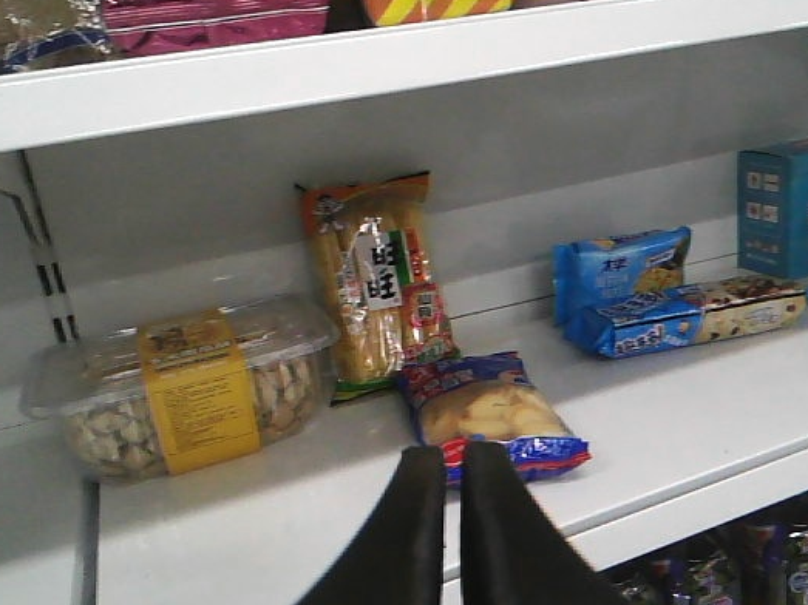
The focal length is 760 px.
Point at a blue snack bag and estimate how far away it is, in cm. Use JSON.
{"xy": [597, 272], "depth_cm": 78.5}
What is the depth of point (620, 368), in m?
0.700
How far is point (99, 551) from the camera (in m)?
0.519
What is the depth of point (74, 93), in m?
0.331
